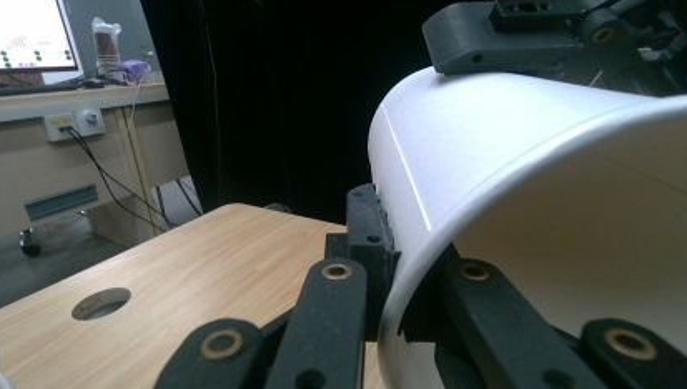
In three-dimensional space, how far apart are the spot at pixel 563,178 and the spot at pixel 17,182? Tell me briefly.
Answer: Somewhere around 1.511 meters.
Looking at this photo, would you say the spot at pixel 568,113 is nearer to the camera than the spot at pixel 563,178? Write 1 for yes and 0 for no.
Answer: 1
Which has the larger distance to the camera, the spot at pixel 524,378 or the spot at pixel 17,182? Answer in a sentence.
Answer: The spot at pixel 17,182 is further away.
